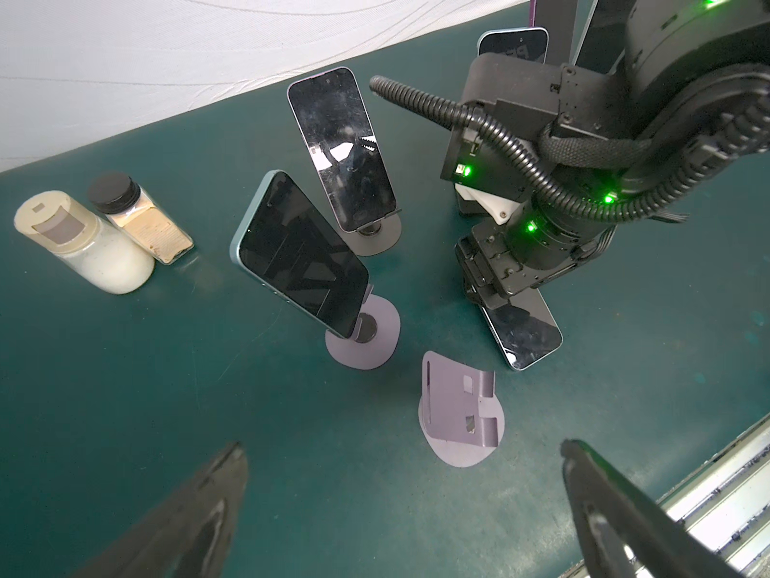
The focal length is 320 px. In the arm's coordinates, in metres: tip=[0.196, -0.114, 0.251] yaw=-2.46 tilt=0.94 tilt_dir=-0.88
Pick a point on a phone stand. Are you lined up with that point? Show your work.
Phone stand: pixel (362, 352)
Where the gripper would land if it went straight down: (404, 457)
Error right in the picture ~ -0.044 m
Error up in the picture ~ 0.098 m
Picture right, in the arm's axes = (cos(yaw), sin(yaw)) = (cos(-2.46), sin(-2.46)) = (-0.777, -0.630)
Picture up, in the arm's axes = (-sin(yaw), cos(yaw)) = (0.630, -0.777)
Move = error right * picture right + error up * picture up = -0.044 * (-0.777, -0.630) + 0.098 * (0.630, -0.777) = (0.096, -0.048) m
New position = tip + move = (0.196, -0.114) + (0.096, -0.048) = (0.292, -0.162) m
Distance to move = sqrt(0.096**2 + (-0.048)**2) = 0.107 m
Lined up (within 0.02 m)? 0.107 >= 0.02, so no
